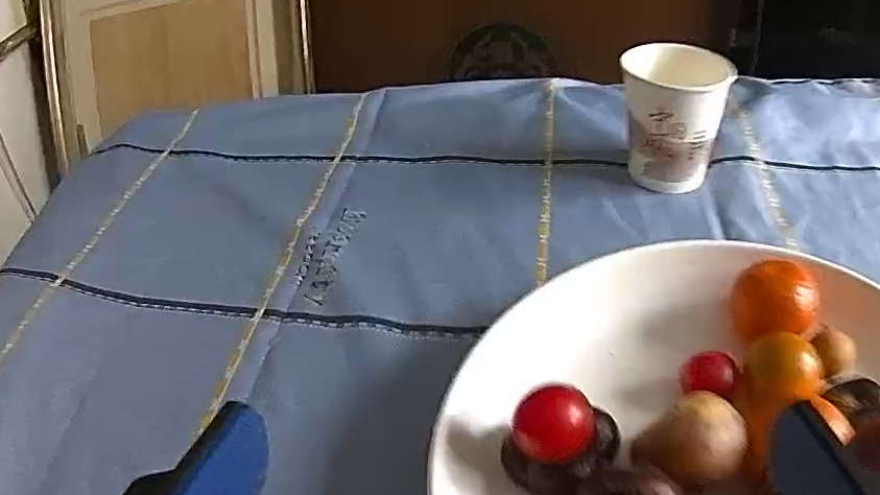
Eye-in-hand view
<question>How wide does the hand have to open to take the paper cup? Give it in cm. A rough figure will do.</question>
<answer>6</answer>
<question>Okay, the white plate versus the paper cup: which one's closer to the camera?</question>
<answer>white plate</answer>
<question>Estimate the real-world distance between the paper cup at x=691, y=109 and the white plate at x=616, y=326. Give it in cm. A rough figure will do.</question>
<answer>15</answer>
